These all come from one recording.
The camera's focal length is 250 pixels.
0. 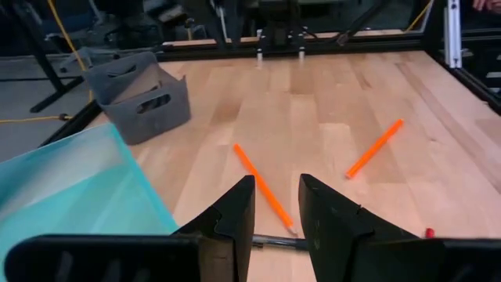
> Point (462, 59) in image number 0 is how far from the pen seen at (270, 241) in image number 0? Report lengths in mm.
~671 millimetres
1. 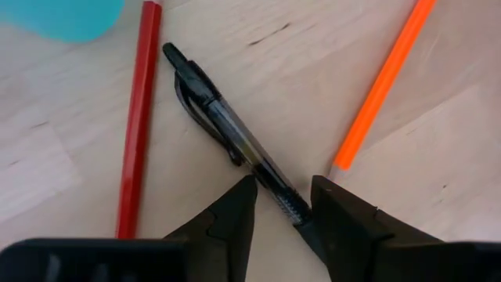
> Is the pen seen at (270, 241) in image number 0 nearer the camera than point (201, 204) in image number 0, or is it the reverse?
The pen seen at (270, 241) in image number 0
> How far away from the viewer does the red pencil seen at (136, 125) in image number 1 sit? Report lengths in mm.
~85 millimetres
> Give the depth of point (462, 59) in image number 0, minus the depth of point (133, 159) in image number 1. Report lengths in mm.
522 millimetres
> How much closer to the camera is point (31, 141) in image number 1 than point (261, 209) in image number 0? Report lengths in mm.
218 millimetres
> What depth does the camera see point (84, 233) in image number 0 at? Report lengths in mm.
~297 millimetres
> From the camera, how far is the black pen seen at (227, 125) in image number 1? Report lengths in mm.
~88 millimetres
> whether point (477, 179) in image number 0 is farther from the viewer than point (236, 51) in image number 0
Nope
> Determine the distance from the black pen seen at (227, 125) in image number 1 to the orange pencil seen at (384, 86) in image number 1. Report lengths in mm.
~61 millimetres
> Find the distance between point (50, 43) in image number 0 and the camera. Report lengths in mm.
~3257 millimetres
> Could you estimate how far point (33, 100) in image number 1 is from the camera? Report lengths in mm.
~82 millimetres
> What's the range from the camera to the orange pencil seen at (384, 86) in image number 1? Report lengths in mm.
~96 millimetres
